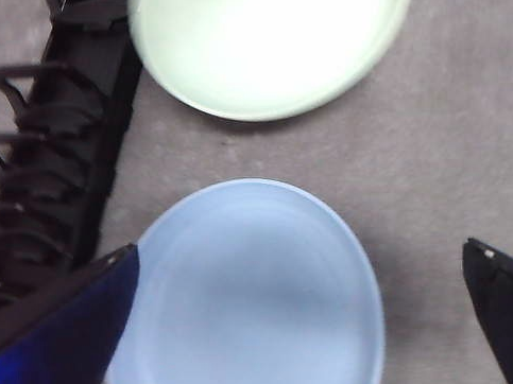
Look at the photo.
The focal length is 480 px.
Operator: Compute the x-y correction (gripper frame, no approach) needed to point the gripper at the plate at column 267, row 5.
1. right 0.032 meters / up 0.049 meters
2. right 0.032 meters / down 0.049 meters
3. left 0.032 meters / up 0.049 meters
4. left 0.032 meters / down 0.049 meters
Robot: 3
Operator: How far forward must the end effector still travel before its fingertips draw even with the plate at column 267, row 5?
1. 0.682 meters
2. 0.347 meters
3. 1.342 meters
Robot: 2
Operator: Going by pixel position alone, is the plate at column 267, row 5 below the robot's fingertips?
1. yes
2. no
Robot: 2
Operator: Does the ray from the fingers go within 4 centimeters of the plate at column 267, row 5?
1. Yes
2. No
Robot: 2
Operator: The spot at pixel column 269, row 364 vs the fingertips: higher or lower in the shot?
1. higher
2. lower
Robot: 2
